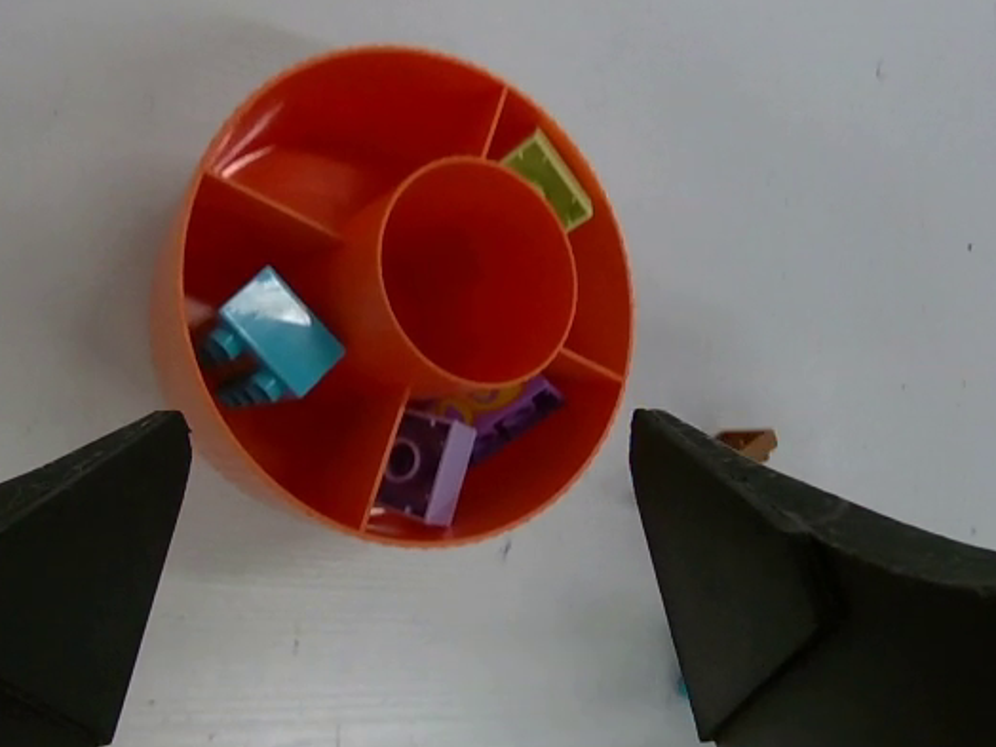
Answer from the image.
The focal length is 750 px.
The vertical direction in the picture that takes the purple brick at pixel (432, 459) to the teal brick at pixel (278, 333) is up.
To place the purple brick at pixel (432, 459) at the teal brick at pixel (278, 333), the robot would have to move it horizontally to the left in the image.
